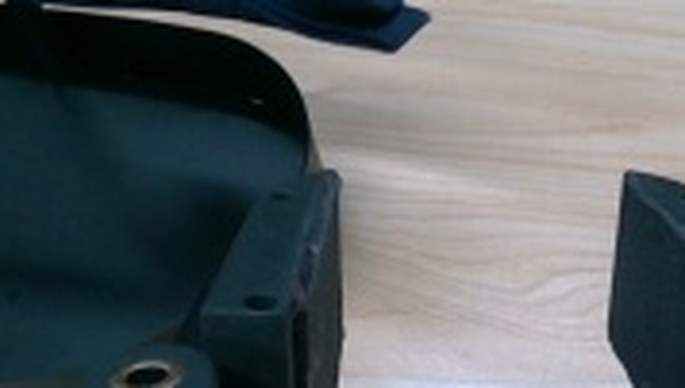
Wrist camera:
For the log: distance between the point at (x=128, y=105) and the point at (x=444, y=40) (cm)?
13 cm

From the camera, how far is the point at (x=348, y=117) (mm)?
314 mm

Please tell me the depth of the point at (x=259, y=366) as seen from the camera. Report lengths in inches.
3 in

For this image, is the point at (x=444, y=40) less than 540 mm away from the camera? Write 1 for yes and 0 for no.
1

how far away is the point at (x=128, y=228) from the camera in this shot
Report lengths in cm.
29 cm

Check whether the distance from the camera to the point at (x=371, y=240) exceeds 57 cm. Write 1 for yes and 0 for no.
0

